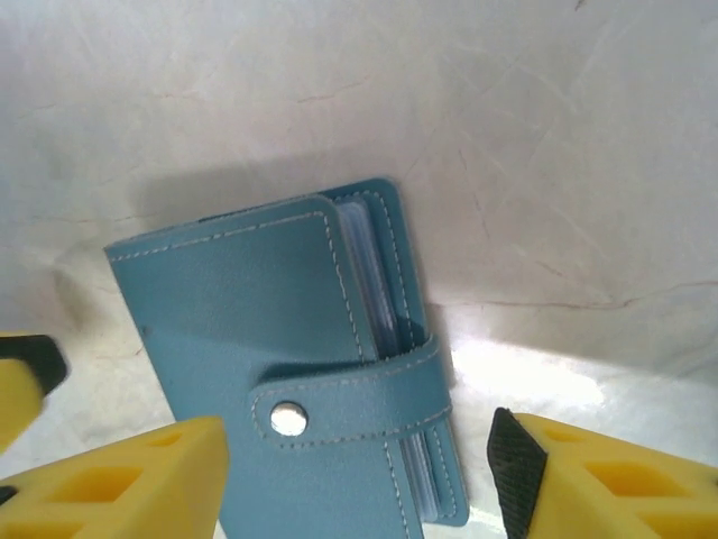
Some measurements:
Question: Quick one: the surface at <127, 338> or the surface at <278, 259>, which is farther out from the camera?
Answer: The surface at <127, 338>.

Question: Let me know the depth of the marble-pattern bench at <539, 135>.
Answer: 94 mm.

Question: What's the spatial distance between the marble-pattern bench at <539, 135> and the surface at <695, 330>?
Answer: 56 mm.

